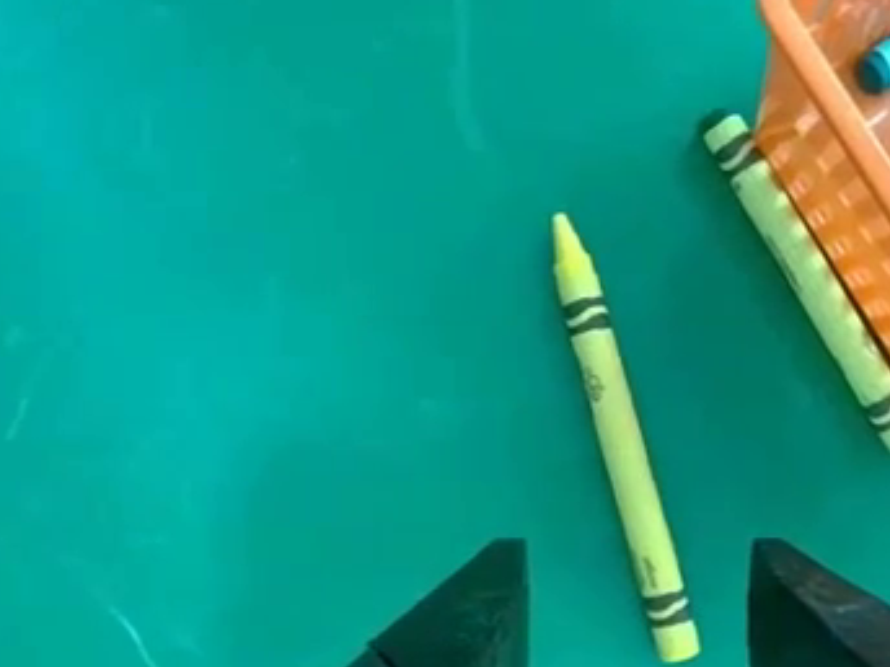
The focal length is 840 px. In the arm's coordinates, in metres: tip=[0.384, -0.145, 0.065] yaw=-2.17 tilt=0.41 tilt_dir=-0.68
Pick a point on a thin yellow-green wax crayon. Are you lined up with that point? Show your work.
Thin yellow-green wax crayon: pixel (619, 471)
Going straight down, the gripper lands at: (613, 549)
Gap right in the picture ≈ 0.000 m
Gap up in the picture ≈ 0.016 m
Picture right, in the arm's axes = (cos(yaw), sin(yaw)) = (cos(-2.17), sin(-2.17)) = (-0.564, -0.826)
Picture up, in the arm's axes = (-sin(yaw), cos(yaw)) = (0.826, -0.564)
Move = gap right · picture right + gap up · picture up = 0.000 · (-0.564, -0.826) + 0.016 · (0.826, -0.564) = (0.013, -0.009) m
New position = tip + move = (0.384, -0.145) + (0.013, -0.009) = (0.397, -0.154) m
Distance to move = √(0.013² + (-0.009)²) = 0.016 m
Lined up (within 0.02 m)? 0.016 < 0.02, so yes
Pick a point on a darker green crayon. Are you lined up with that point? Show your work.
Darker green crayon: pixel (811, 280)
Going straight down, the gripper lands at: (613, 549)
Gap right in the picture ≈ 0.039 m
Gap up in the picture ≈ 0.055 m
Picture right, in the arm's axes = (cos(yaw), sin(yaw)) = (cos(-2.17), sin(-2.17)) = (-0.564, -0.826)
Picture up, in the arm's axes = (-sin(yaw), cos(yaw)) = (0.826, -0.564)
Move = gap right · picture right + gap up · picture up = 0.039 · (-0.564, -0.826) + 0.055 · (0.826, -0.564) = (0.023, -0.063) m
New position = tip + move = (0.384, -0.145) + (0.023, -0.063) = (0.407, -0.208) m
Distance to move = √(0.023² + (-0.063)²) = 0.067 m
Lined up (within 0.02 m)? 0.067 ≥ 0.02, so no
